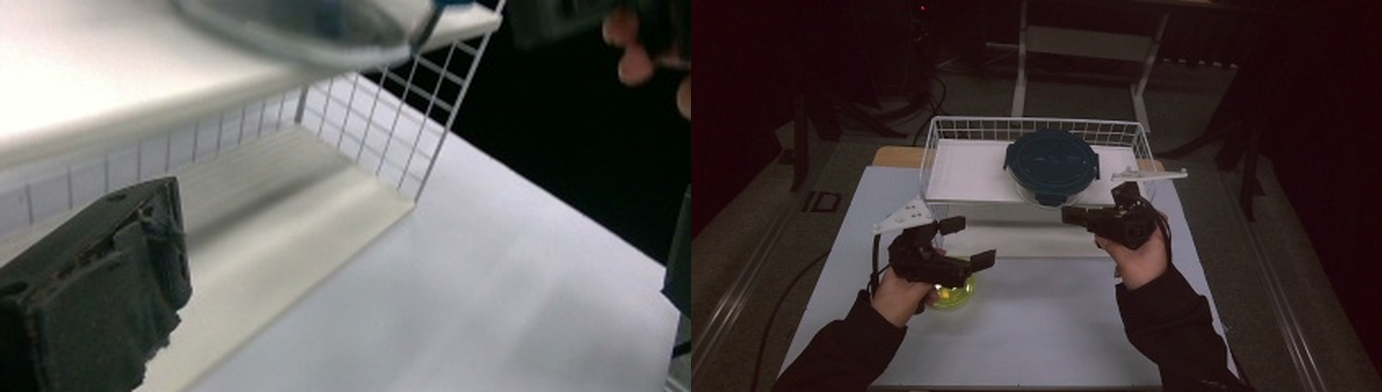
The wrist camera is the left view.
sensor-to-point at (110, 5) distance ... 19.8 centimeters
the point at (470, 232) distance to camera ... 47.0 centimeters
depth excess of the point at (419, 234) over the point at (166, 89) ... 29.0 centimeters
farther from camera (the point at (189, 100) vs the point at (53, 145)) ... the point at (189, 100)
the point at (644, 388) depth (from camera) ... 37.5 centimeters
